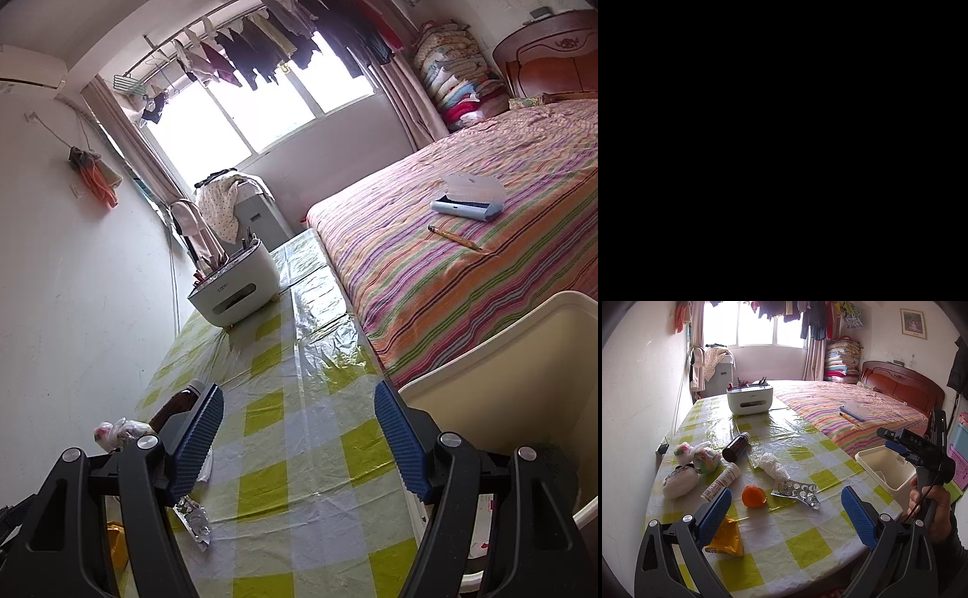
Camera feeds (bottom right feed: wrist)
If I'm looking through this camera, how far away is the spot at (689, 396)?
roughly 126.1 centimetres
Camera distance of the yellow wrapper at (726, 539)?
roughly 16.1 centimetres
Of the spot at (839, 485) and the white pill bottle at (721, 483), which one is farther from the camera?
the spot at (839, 485)
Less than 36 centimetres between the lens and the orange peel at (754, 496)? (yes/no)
yes
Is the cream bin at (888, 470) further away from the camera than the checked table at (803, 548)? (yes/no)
yes
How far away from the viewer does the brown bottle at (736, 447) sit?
roughly 33.1 centimetres
